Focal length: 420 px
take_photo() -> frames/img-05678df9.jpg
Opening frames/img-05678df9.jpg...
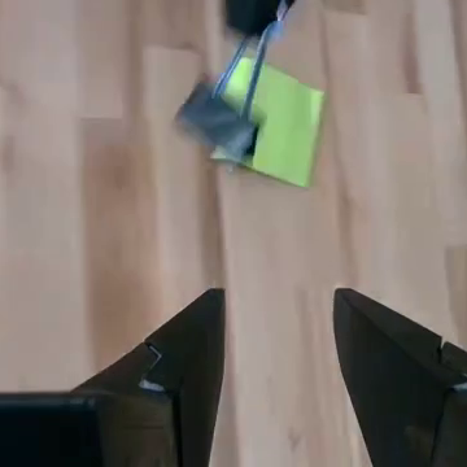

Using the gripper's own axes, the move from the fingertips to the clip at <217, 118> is 3.3 centimetres to the left, 3.4 centimetres up and 20.0 centimetres forward.
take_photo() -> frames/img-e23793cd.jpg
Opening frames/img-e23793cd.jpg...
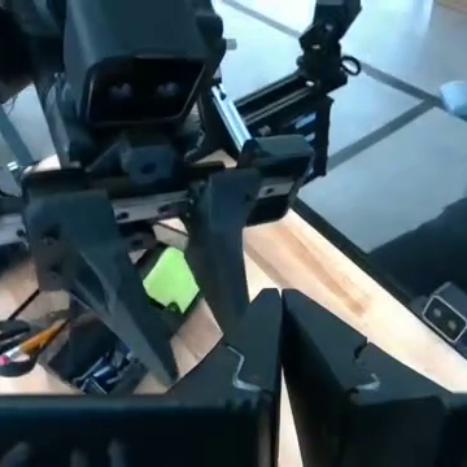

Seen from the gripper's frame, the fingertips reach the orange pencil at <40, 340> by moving 19.3 centimetres to the left, 15.4 centimetres down and 21.6 centimetres forward.
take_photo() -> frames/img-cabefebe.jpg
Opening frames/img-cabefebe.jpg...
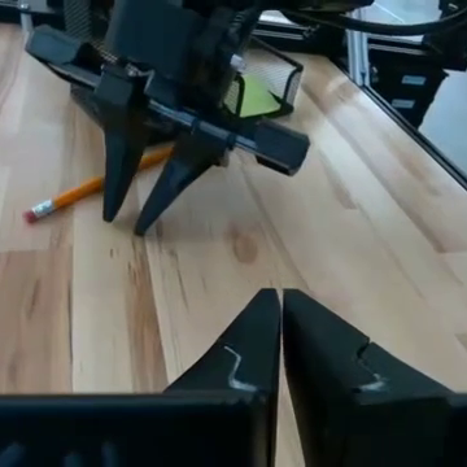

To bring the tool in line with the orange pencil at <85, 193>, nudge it left.
